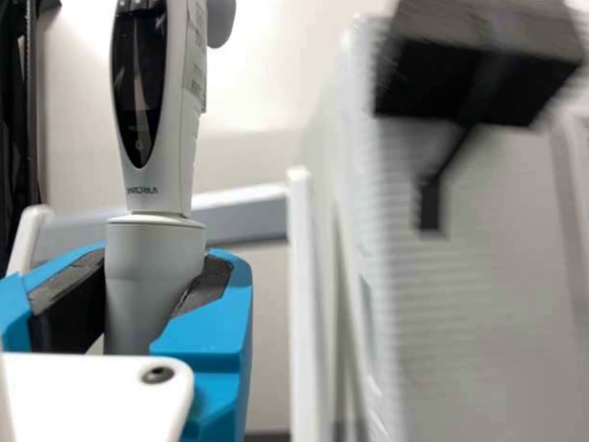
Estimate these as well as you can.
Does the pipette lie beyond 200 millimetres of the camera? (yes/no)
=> No.
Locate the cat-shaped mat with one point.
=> No cat-shaped mat in view, so I can't say.
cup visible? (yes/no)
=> No.
